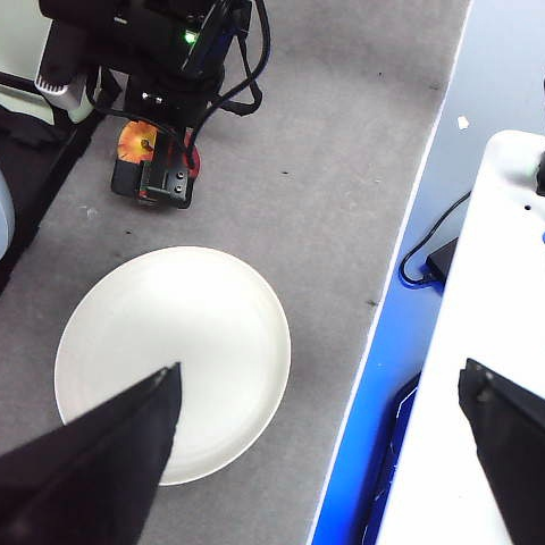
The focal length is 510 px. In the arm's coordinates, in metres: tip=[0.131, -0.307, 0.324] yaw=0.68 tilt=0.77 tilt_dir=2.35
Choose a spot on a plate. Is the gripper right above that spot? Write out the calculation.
Plate: at (189, 305)
Going straight down, the gripper lands at: (358, 460)
Error right in the image ≈ -0.150 m
Error up in the image ≈ 0.133 m
Image right, in the arm's axes = (cos(yaw), sin(yaw)) = (cos(0.68), sin(0.68)) = (0.778, 0.629)
Image up, in the arm's axes = (-sin(yaw), cos(yaw)) = (-0.629, 0.778)
Move = error right * image right + error up * image up = -0.150 * (0.778, 0.629) + 0.133 * (-0.629, 0.778) = (-0.200, 0.009) m
Target = tip + move = (0.131, -0.307) + (-0.200, 0.009) = (-0.069, -0.298) m
Distance to move = sqrt((-0.200)^2 + 0.009^2) = 0.200 m
Lined up (within 0.02 m)? 0.200 >= 0.02, so no
